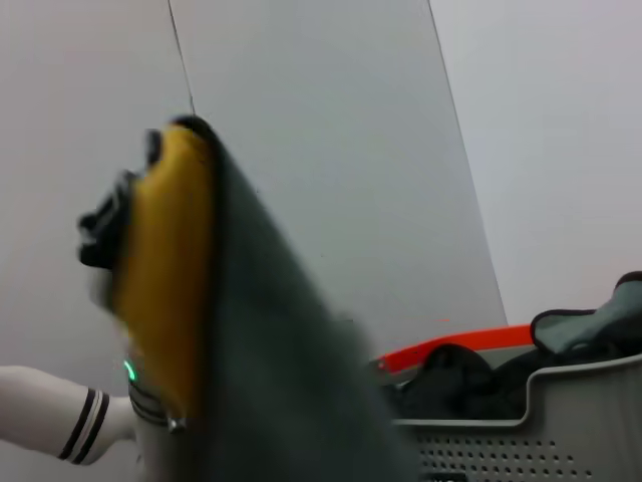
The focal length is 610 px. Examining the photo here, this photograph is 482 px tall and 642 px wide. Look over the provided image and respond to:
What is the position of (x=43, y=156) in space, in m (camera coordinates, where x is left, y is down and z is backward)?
(0.329, -0.100, -0.711)

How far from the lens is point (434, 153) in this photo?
0.905 metres

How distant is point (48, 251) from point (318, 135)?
0.373 metres

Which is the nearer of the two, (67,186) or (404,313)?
(67,186)

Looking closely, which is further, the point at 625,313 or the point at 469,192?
the point at 469,192

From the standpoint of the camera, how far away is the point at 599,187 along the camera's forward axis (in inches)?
30.07

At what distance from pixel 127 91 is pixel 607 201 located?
60.6 cm

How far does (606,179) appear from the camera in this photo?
2.476 ft

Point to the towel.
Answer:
(202, 302)

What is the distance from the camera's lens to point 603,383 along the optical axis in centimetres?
39.6

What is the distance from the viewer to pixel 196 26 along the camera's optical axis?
31.00 inches

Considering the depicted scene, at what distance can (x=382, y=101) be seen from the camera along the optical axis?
882 mm

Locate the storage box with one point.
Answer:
(542, 423)

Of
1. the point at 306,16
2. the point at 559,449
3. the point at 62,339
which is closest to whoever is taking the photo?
the point at 559,449

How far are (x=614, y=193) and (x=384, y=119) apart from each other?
320mm

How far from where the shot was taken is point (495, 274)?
3.016ft

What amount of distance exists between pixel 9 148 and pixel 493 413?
1.933 ft

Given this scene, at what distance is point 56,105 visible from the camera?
0.720 metres

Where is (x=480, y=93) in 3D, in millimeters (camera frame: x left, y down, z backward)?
(-222, -215, -885)
